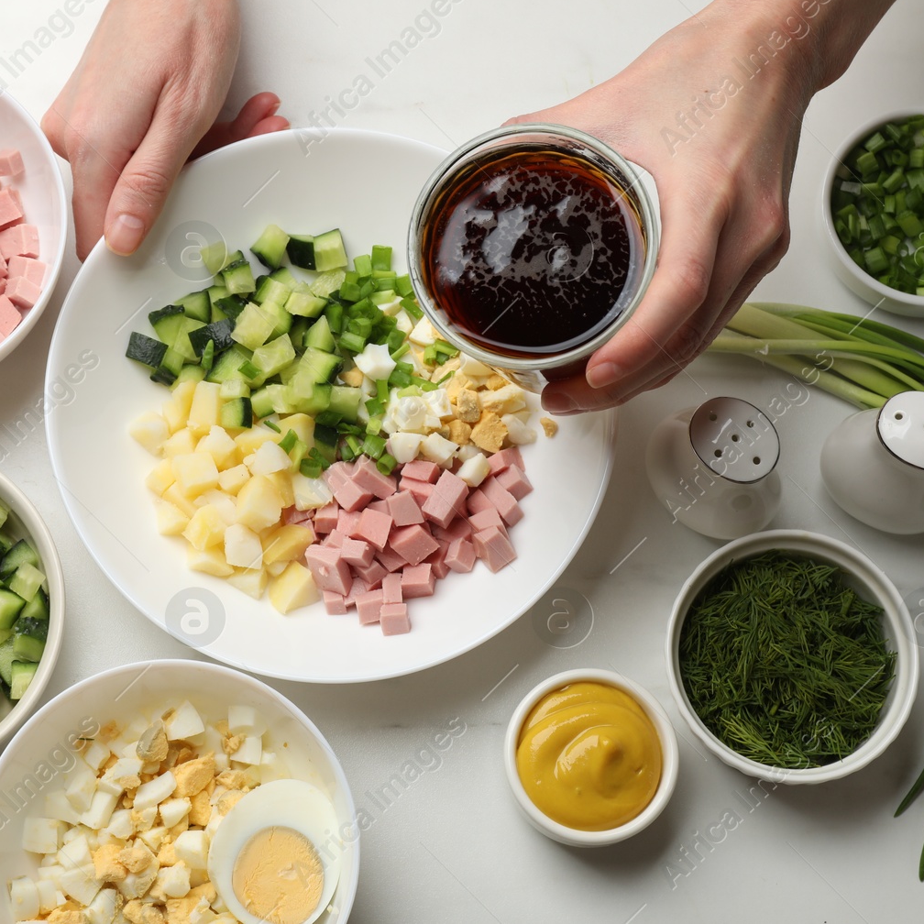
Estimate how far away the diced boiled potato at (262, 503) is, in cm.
84.2
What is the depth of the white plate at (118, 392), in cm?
85.8
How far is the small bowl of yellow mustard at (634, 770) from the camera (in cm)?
83.8
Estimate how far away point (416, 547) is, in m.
0.85
